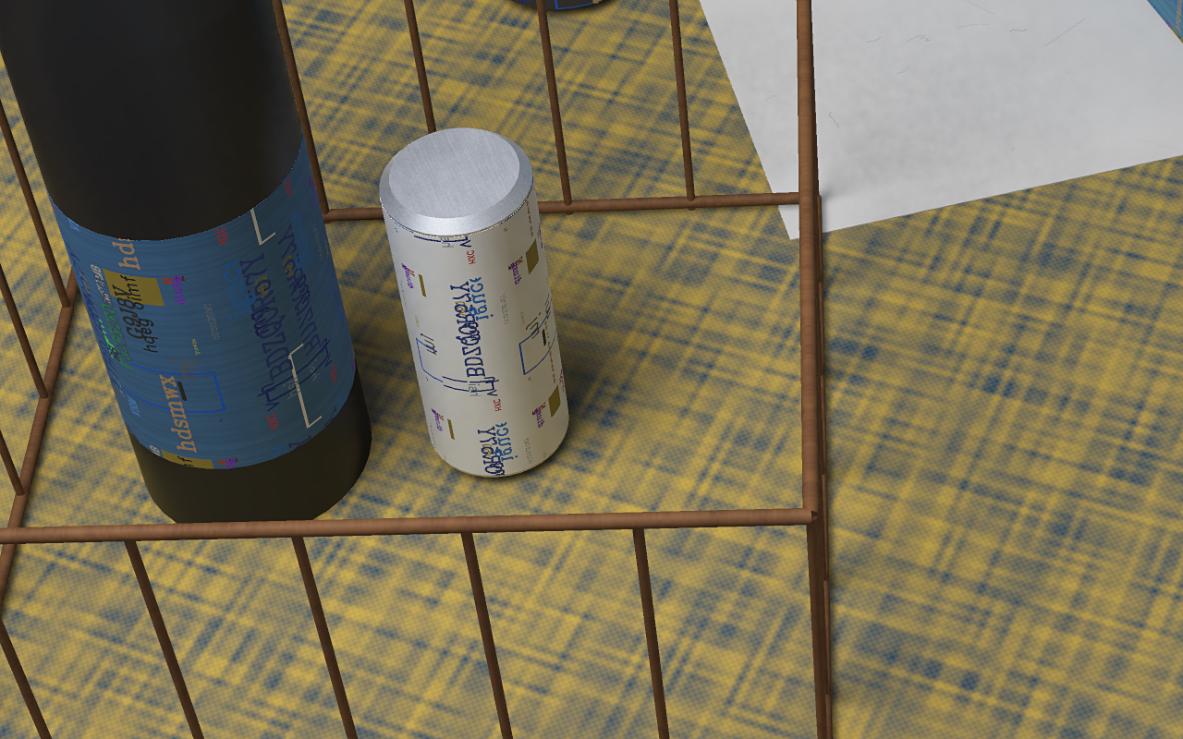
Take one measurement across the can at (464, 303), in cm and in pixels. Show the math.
True size ≈ 5.2 cm
Opposite edges: (404, 314), (549, 290)
Apparent size = √((549 − 404)² + (314 − 290)²) = 147 px
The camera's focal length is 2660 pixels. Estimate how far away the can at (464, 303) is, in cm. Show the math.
Distance from the camera = focal length × true size / apparent size = 2660 × 5.2 / 147 = 94.1 cm
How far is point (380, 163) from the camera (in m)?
1.114
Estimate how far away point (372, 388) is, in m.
1.028
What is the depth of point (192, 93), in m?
0.829
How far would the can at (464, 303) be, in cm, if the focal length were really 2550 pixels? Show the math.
Distance from the camera = focal length × true size / apparent size = 2550 × 5.2 / 147 = 90.2 cm
